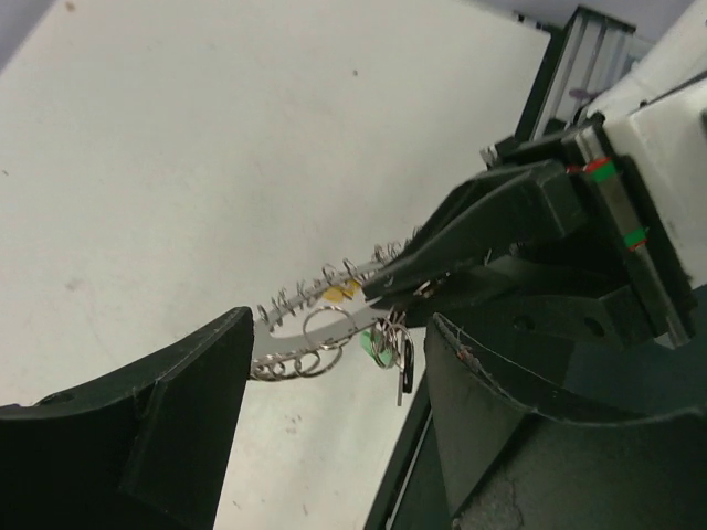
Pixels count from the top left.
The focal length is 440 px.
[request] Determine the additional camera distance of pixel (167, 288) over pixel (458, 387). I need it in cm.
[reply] roughly 44.0cm
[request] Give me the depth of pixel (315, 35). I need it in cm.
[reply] roughly 63.7cm
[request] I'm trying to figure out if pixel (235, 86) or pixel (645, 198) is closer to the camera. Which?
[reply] pixel (645, 198)
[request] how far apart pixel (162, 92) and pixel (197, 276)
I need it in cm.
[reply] roughly 27.6cm
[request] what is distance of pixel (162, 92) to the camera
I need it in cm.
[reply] roughly 60.6cm
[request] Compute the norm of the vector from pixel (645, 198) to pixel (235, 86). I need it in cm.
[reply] roughly 59.4cm
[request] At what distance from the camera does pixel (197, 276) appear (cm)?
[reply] roughly 54.2cm
